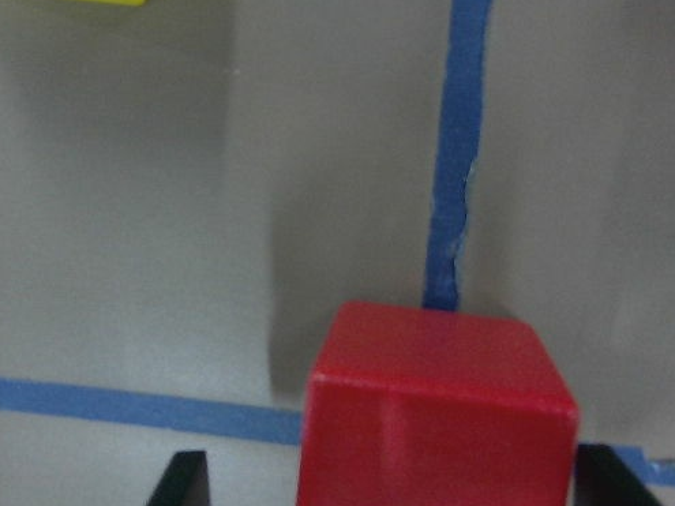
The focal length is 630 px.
the spot at column 71, row 59 distance to camera (inches) = 6
the spot at column 486, row 122 distance from lens (inches) = 6
more distant: the spot at column 475, row 167 or the spot at column 107, row 409 = spot at column 107, row 409
the spot at column 460, row 454 depth (from camera) (inches) = 5
